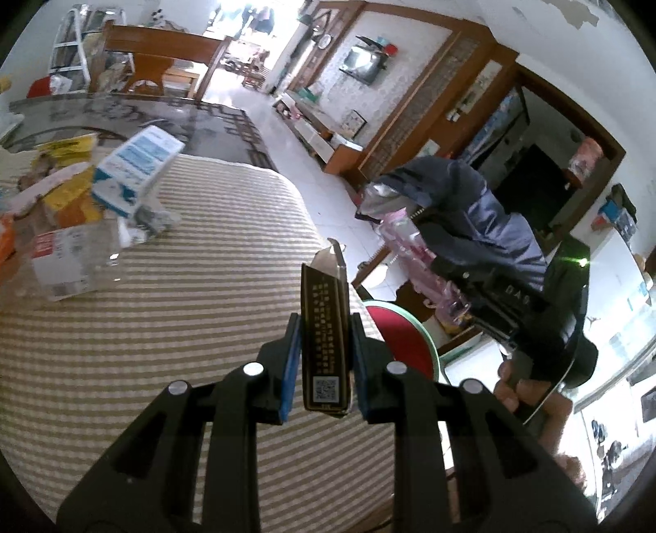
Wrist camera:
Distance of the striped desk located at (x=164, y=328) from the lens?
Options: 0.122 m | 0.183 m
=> 0.183 m
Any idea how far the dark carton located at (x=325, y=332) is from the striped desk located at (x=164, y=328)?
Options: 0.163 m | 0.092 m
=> 0.163 m
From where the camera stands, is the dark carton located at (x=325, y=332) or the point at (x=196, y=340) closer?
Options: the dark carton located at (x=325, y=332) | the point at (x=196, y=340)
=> the dark carton located at (x=325, y=332)
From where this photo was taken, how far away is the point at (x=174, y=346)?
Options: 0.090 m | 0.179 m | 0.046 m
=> 0.179 m
